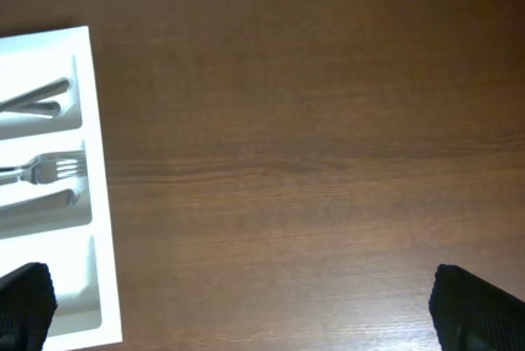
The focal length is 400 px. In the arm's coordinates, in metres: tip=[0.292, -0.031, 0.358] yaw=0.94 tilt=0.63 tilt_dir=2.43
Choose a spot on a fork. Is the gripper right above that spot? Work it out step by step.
Fork: at (44, 170)
Going straight down, the gripper lands at: (221, 232)
Gap right in the picture ≈ -0.203 m
Gap up in the picture ≈ 0.067 m
Picture right, in the arm's axes = (cos(yaw), sin(yaw)) = (cos(0.94), sin(0.94)) = (0.590, 0.808)
Picture up, in the arm's axes = (-sin(yaw), cos(yaw)) = (-0.808, 0.590)
Move = gap right · picture right + gap up · picture up = -0.203 · (0.590, 0.808) + 0.067 · (-0.808, 0.590) = (-0.174, -0.124) m
New position = tip + move = (0.292, -0.031) + (-0.174, -0.124) = (0.118, -0.155) m
Length of the move = √((-0.174)² + (-0.124)²) = 0.214 m
Lined up (within 0.02 m)? 0.214 ≥ 0.02, so no
